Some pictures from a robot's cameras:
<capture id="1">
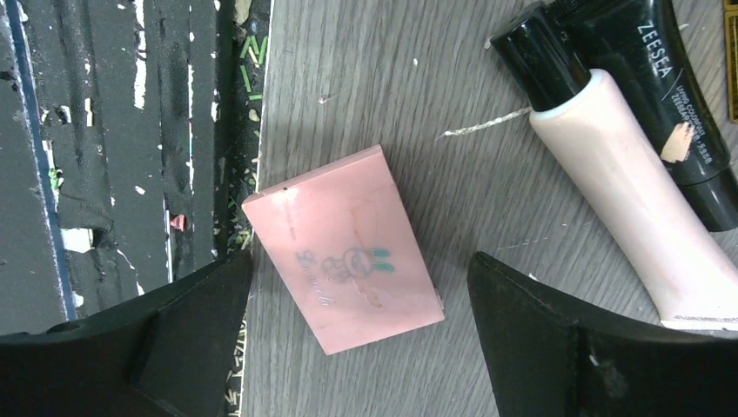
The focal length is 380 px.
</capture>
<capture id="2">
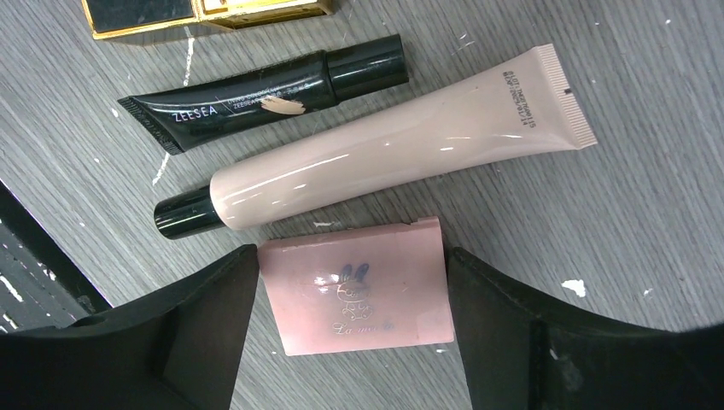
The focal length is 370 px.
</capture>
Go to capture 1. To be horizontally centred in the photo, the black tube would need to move left.
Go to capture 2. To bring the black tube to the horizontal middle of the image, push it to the right.
